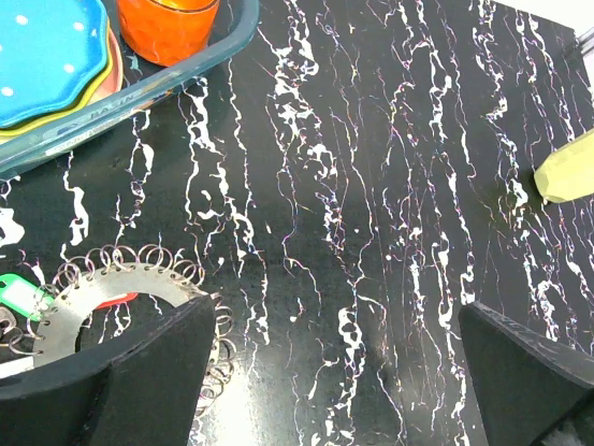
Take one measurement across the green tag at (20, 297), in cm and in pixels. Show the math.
Physical size ≈ 2.1 cm
Edges: (14, 308), (29, 284)
Size in pixels = √((29 − 14)² + (308 − 284)²) = 28 px
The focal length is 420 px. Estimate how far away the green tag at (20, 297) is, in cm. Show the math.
Depth = focal length × physical size / size in pixels = 420 × 2.1 / 28 = 31.5 cm
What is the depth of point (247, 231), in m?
0.422
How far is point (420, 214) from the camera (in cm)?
52.3
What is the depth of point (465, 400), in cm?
48.5
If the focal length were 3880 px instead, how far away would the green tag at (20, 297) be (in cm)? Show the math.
Depth = focal length × physical size / size in pixels = 3880 × 2.1 / 28 = 291.0 cm
